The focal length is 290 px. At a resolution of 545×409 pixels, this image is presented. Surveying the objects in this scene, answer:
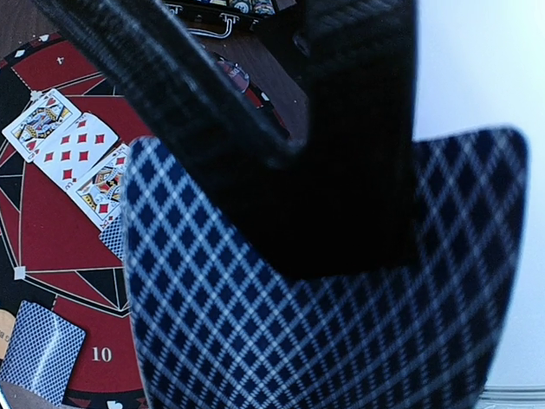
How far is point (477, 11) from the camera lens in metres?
0.332

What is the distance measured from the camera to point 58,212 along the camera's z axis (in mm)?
241

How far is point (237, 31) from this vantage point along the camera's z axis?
43.5 cm

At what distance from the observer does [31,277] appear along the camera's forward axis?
209 millimetres

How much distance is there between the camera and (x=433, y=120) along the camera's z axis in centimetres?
47.6

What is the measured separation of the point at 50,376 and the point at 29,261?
11.1 centimetres

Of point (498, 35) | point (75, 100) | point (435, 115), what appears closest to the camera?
point (75, 100)

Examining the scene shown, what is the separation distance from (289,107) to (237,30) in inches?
6.64

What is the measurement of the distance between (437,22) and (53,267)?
0.657 metres

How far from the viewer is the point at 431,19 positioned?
0.404 meters

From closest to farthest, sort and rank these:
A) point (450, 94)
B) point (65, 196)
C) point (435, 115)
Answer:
point (65, 196), point (450, 94), point (435, 115)

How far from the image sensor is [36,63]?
0.263 m

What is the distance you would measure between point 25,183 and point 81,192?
0.224 ft

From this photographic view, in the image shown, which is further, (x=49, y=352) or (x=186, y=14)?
(x=186, y=14)

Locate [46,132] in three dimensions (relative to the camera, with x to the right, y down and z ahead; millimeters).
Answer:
(-250, -79, 252)

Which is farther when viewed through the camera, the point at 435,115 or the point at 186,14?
the point at 435,115

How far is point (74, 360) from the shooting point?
19.8 centimetres

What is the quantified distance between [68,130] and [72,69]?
96 millimetres

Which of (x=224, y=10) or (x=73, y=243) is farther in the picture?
(x=224, y=10)

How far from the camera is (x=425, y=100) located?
0.476 m

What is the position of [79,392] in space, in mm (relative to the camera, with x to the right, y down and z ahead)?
(-181, 177, 195)

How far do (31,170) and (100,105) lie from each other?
111 millimetres

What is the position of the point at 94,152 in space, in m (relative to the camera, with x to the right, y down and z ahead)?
(-0.189, -0.054, 0.272)
